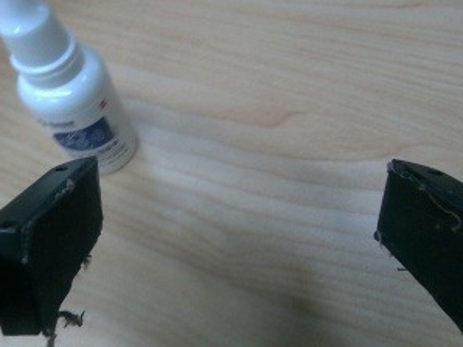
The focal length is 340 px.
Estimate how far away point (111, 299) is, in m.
0.127
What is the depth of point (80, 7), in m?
0.207
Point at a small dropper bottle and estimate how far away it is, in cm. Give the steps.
Location: (67, 97)
Endpoints: (22, 102), (86, 46)
Size in the image = sqrt((86 - 22)**2 + (102 - 46)**2) = 85 px
Real size ~ 2.8 cm
Distance = focal length * real size / size in the image = 340 * 2.8 / 85 = 11.2 cm
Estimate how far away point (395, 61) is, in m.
0.174
